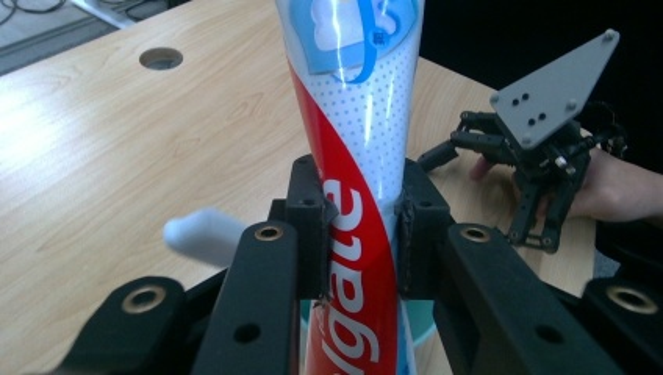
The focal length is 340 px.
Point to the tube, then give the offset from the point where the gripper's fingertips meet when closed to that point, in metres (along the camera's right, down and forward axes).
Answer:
(355, 157), offset (-0.004, -0.015, -0.033)

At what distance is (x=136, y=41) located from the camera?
16.72 inches

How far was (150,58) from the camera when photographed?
0.411 meters

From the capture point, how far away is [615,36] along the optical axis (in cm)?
22.6

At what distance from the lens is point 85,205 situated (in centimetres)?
27.7

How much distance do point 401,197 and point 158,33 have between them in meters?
0.476

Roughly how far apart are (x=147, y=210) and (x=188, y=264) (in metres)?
0.064

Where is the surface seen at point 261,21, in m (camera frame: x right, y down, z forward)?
(-0.103, -0.247, 0.501)

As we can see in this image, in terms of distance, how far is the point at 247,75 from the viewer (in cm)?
41.5

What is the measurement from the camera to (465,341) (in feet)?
0.224

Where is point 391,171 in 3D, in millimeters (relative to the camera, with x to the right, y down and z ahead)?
(15, -4, 84)

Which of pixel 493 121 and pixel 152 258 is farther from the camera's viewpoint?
pixel 493 121

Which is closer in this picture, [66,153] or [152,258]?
[152,258]

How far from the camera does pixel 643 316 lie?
2.21 inches

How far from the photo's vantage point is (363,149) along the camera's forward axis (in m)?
0.080

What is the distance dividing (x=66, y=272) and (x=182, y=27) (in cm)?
35.6

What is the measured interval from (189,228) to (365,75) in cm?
7.0

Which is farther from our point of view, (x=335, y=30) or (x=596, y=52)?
(x=596, y=52)
